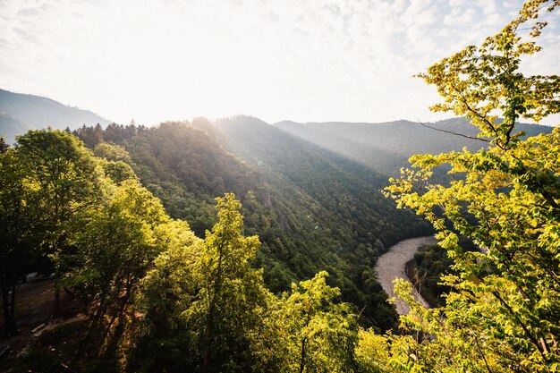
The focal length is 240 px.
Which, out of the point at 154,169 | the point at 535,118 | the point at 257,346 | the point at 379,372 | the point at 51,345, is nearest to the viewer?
the point at 535,118

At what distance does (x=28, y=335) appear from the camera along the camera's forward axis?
1752cm

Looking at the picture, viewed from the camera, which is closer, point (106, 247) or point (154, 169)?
point (106, 247)

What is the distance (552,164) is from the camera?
671 centimetres

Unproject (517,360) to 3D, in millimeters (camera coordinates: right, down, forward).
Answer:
(7833, 5753, 7867)

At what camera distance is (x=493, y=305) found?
24.8 feet

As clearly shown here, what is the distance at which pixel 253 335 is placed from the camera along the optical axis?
14.5m

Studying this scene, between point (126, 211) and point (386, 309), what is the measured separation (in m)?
58.3

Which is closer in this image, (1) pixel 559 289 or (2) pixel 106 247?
(1) pixel 559 289

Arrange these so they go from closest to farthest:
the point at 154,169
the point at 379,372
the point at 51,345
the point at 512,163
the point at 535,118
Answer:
the point at 512,163 < the point at 535,118 < the point at 379,372 < the point at 51,345 < the point at 154,169

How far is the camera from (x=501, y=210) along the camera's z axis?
7895mm

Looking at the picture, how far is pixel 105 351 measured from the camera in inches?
689

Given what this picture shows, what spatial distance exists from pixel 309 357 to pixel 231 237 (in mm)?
7627

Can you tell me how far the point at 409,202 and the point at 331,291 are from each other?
7.34 m

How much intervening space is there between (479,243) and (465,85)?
5551mm

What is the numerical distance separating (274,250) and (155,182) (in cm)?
3522

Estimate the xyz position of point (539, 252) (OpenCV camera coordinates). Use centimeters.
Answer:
(872, 222, 801)

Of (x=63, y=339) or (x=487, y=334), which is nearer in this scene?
(x=487, y=334)

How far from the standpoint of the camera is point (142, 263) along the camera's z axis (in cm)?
2058

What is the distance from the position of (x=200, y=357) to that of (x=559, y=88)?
74.9ft

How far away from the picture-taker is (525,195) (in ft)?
23.3

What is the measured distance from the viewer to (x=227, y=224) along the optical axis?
45.1 feet

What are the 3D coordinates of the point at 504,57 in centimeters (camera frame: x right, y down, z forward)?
(706, -404, 748)
